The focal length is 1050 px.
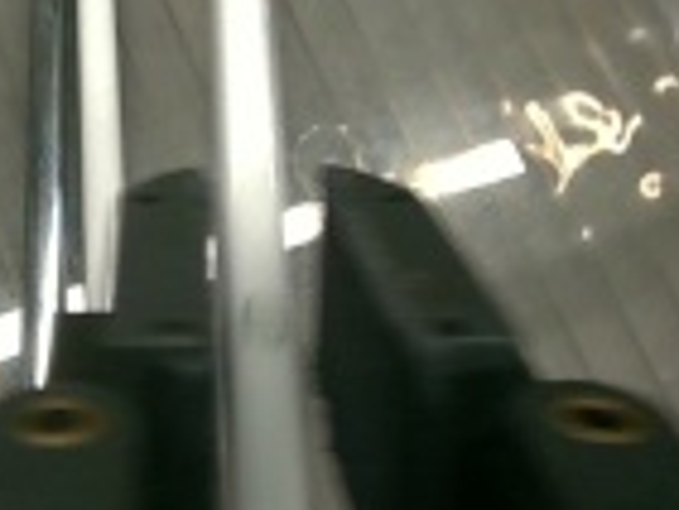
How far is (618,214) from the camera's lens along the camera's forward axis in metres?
0.191

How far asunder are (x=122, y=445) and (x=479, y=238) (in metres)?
0.122

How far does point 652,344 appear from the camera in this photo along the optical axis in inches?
7.29

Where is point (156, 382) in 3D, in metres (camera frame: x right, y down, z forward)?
(-0.014, 0.009, 0.078)

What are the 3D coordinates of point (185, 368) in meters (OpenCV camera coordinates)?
(-0.012, 0.008, 0.079)

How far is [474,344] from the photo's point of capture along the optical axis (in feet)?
0.255

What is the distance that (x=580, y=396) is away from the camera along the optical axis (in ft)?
0.250

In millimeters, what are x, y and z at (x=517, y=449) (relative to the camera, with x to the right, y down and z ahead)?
(11, 13, 72)

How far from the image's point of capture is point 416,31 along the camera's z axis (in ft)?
0.633

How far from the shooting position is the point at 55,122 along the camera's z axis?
17.1 centimetres

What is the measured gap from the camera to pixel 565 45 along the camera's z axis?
7.83 inches

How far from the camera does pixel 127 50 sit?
0.179 metres

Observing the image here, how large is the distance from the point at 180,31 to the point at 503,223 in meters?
0.065

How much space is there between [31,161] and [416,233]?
96 mm

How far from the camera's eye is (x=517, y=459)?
7.2cm
